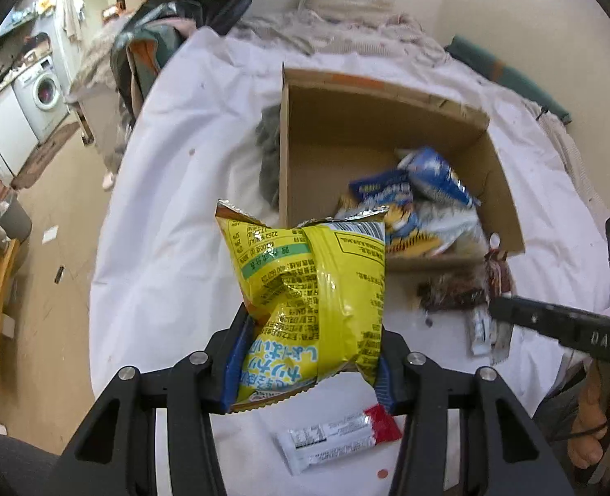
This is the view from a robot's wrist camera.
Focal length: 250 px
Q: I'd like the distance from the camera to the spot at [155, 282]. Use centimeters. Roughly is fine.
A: Depth: 24 centimeters.
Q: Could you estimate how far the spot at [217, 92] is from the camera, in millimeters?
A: Approximately 405 millimeters.
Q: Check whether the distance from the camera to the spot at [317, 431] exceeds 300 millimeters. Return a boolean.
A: False
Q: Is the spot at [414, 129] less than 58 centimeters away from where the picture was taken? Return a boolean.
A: True
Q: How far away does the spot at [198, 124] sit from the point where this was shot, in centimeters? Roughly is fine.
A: Depth: 36 centimeters.
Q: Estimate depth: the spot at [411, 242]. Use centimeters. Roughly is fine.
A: That's 25 centimeters.
